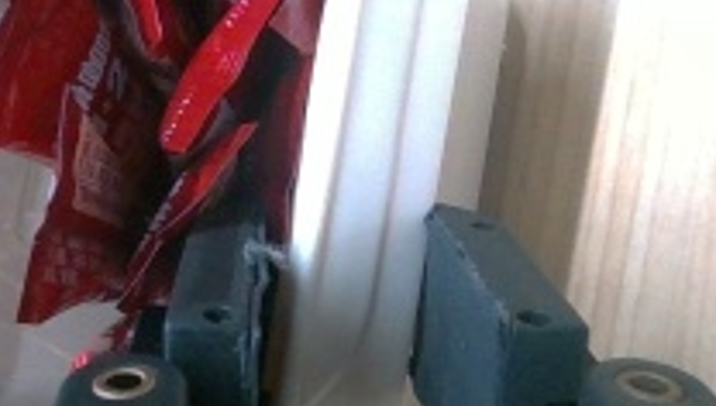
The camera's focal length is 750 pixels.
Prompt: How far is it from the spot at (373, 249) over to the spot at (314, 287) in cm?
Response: 0.9 cm.

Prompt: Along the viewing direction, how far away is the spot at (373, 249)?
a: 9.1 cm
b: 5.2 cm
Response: a

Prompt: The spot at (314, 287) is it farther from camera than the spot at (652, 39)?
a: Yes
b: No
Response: b

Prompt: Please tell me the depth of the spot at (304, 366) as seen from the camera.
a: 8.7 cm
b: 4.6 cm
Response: a

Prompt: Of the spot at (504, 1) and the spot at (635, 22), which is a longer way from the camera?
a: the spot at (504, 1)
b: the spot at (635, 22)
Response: a

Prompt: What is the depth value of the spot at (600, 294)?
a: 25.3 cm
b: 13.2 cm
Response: b

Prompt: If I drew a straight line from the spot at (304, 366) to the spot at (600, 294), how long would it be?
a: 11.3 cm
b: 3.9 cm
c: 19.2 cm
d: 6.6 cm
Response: d

